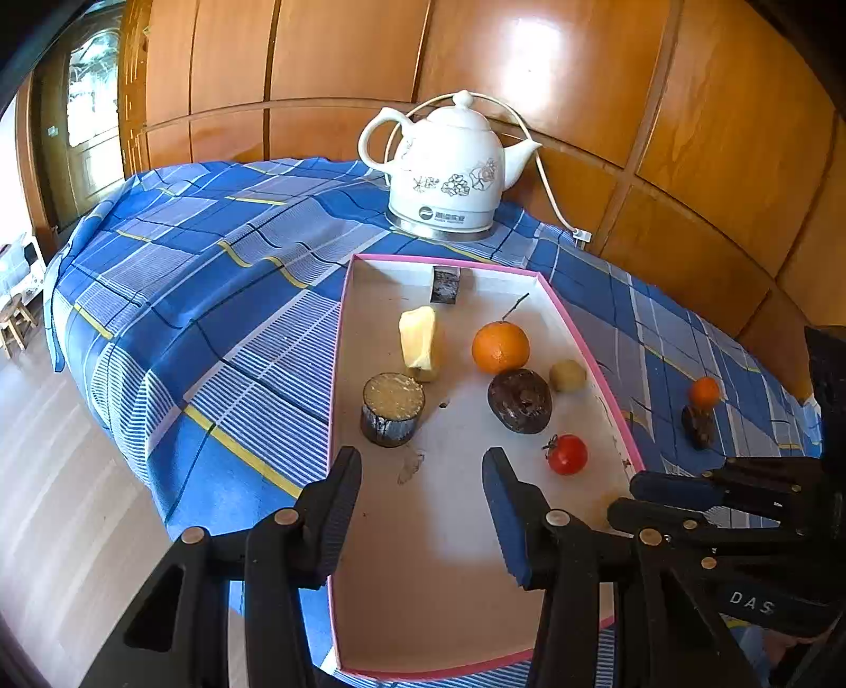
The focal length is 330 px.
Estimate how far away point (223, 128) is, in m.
0.566
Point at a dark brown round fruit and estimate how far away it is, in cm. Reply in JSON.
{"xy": [518, 395], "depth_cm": 19.7}
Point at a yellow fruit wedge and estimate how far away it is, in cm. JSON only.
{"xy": [418, 326], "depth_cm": 21.4}
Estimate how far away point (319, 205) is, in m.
0.384
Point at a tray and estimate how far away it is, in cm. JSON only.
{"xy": [424, 598], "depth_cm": 13.1}
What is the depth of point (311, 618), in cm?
12.6
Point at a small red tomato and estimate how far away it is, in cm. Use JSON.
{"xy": [565, 452], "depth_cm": 17.6}
